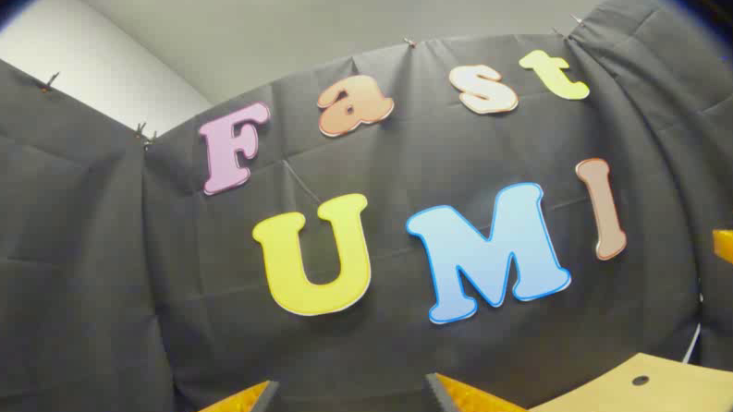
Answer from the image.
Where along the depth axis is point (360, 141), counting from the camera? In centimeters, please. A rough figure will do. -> I'd say 91 centimeters.
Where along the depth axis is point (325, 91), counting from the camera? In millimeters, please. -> Approximately 1039 millimeters.
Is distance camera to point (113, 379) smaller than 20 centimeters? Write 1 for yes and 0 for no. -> 0
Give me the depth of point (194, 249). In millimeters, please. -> The depth is 884 millimeters.
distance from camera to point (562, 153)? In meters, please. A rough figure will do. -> Approximately 0.75 meters.
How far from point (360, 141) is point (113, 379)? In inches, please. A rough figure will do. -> Around 47 inches.
